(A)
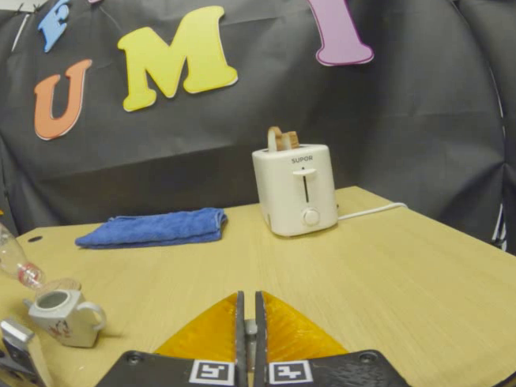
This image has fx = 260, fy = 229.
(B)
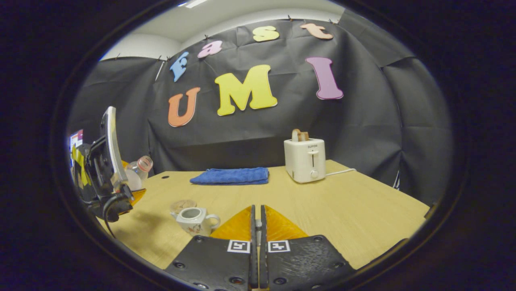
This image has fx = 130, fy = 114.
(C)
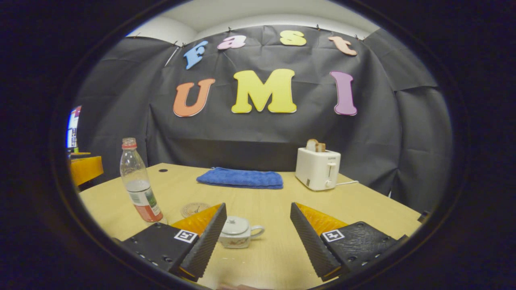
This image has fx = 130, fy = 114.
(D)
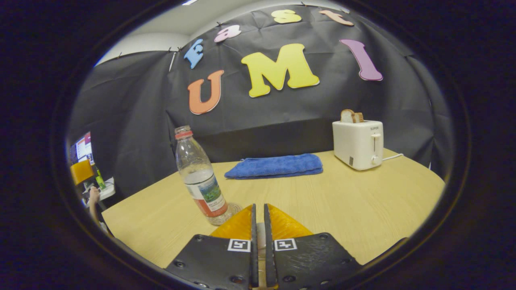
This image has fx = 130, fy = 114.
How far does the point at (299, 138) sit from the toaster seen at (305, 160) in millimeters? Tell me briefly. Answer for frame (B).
Around 123 mm, point to point.
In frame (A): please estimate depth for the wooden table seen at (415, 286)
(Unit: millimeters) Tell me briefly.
243 mm, roughly.
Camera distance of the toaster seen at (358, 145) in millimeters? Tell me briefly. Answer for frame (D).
324 mm.
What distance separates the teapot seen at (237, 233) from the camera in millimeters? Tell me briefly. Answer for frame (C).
It's roughly 169 mm from the lens.
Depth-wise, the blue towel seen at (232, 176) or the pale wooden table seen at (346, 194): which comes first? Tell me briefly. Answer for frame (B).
The pale wooden table sits closer.
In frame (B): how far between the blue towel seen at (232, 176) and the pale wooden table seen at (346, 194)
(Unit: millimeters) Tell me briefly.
They're about 454 mm apart.
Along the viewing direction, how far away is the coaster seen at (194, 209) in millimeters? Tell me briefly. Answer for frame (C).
Close to 308 mm.
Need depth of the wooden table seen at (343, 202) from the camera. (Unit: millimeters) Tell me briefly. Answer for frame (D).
The depth is 233 mm.
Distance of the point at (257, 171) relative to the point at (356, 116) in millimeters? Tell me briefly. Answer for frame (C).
Looks like 696 mm.
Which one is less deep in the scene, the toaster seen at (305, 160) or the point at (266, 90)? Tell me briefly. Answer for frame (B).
The toaster seen at (305, 160), it seems.
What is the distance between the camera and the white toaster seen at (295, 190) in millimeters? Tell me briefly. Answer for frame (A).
443 mm.
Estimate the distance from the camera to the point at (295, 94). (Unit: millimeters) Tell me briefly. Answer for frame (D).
Somewhere near 578 mm.
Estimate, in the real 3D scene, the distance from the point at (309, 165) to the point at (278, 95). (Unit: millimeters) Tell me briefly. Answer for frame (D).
About 440 mm, straight-line.
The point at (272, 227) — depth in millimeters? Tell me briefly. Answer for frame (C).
Roughly 265 mm from the viewpoint.
